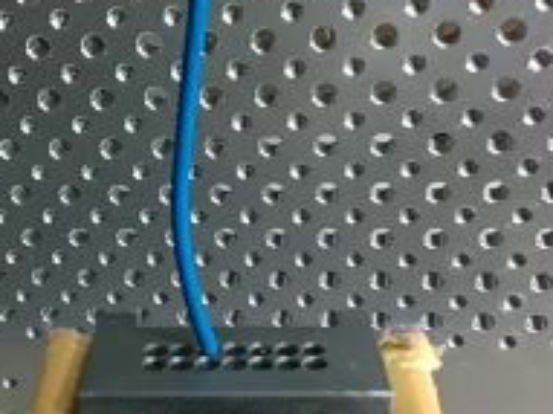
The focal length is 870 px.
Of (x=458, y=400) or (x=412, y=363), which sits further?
(x=458, y=400)

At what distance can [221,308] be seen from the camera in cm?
35.7

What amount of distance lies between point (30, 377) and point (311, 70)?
7.65 inches

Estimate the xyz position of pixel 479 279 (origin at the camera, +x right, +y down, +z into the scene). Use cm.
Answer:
(7.8, 2.8, 34.2)

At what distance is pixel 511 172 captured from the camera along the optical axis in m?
0.313

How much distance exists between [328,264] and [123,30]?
119 mm

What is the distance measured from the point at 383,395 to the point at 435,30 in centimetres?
20.5

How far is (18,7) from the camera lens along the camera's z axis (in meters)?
0.294

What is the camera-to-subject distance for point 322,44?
0.296 m

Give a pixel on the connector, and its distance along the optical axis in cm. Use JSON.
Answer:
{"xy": [227, 392], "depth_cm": 10.6}

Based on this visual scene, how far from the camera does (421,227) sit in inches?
12.93

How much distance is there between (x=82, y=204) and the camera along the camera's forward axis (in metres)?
0.334

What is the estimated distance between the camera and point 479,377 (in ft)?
1.194

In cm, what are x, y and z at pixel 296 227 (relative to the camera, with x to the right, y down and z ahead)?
(0.8, 0.8, 33.3)

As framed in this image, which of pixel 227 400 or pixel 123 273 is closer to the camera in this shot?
pixel 227 400

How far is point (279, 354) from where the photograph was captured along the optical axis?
114mm

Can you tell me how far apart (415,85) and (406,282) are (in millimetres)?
83

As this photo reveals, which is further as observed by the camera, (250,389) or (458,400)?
(458,400)
